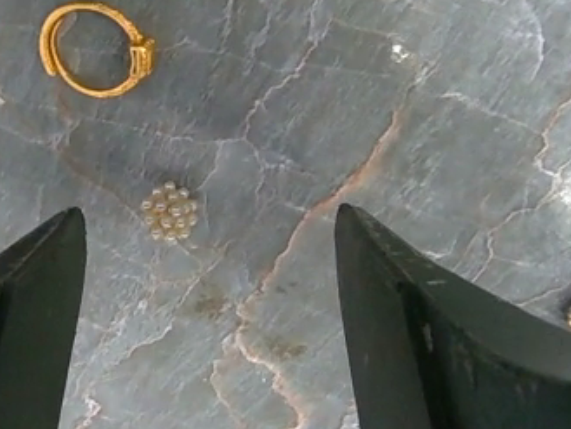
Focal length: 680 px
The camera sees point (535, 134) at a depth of 6.2 inches.
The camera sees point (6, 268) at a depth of 4.1 inches.
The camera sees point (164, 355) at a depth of 7.6 inches.
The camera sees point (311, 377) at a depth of 7.9 inches.
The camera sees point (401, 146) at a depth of 6.2 inches.
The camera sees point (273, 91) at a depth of 5.8 inches.
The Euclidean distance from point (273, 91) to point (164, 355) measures 3.4 inches.
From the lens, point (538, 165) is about 6.3 inches away.
